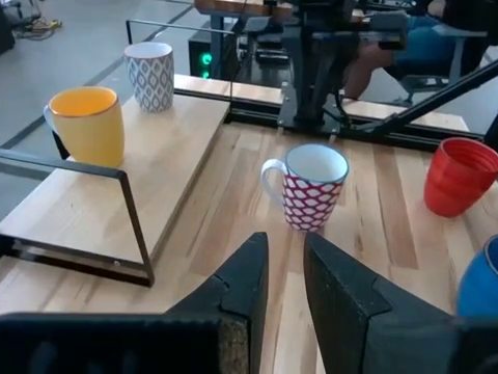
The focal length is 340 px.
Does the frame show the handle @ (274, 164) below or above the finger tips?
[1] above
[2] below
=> 1
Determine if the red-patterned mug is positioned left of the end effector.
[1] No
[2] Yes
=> 1
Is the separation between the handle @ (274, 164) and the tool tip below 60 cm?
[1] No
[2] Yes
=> 2
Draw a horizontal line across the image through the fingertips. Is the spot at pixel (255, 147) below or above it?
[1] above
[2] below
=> 1
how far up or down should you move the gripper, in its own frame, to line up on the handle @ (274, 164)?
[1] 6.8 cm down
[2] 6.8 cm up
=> 1
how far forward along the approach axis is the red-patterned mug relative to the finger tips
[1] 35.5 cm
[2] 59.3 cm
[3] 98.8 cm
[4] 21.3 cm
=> 1
